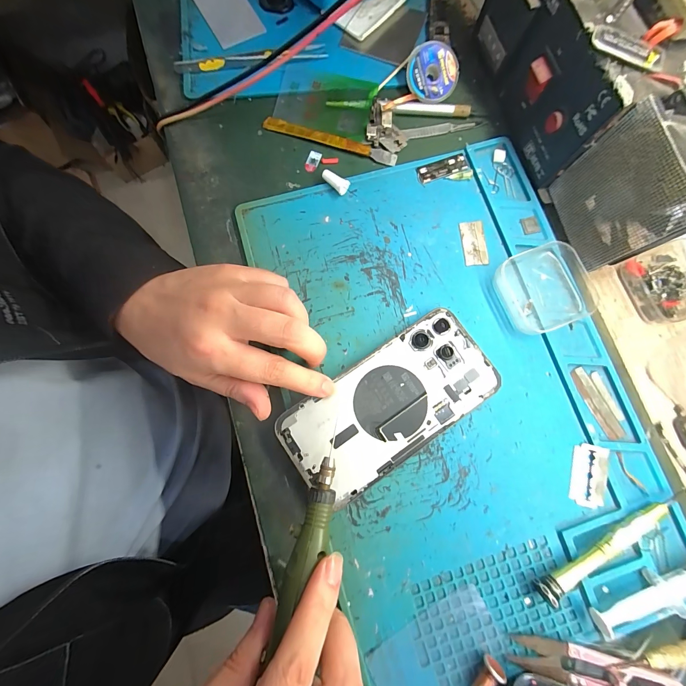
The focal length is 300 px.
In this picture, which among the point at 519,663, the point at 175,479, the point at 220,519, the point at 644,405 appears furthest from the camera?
the point at 220,519

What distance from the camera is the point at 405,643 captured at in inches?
7.65

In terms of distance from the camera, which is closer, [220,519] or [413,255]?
[413,255]

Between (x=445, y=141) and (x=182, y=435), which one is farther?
(x=182, y=435)

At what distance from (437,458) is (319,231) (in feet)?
0.659

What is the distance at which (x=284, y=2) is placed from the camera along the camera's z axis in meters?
0.283

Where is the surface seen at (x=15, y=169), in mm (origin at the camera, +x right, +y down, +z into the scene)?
(-280, -148, 255)

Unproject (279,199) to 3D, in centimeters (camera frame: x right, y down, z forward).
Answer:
(-5.4, -12.2, 25.2)

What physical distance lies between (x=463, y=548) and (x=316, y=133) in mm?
347

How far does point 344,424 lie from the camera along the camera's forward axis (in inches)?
8.35

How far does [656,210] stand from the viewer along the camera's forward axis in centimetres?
18.6

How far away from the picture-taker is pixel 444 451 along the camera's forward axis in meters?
0.220

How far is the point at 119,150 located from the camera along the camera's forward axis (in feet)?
3.251

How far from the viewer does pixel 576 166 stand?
0.221 meters

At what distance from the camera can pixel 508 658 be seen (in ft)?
0.640

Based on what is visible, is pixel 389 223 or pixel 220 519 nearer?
pixel 389 223

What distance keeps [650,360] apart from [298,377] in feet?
0.915

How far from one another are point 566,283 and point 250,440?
10.84 inches

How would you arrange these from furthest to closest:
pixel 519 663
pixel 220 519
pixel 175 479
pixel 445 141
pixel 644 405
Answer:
pixel 220 519 → pixel 175 479 → pixel 445 141 → pixel 644 405 → pixel 519 663

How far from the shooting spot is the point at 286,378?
19.2 centimetres

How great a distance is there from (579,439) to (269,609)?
0.237 meters

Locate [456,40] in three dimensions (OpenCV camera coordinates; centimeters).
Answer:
(10.7, -28.5, 28.0)

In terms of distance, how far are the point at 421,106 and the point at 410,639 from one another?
0.413m
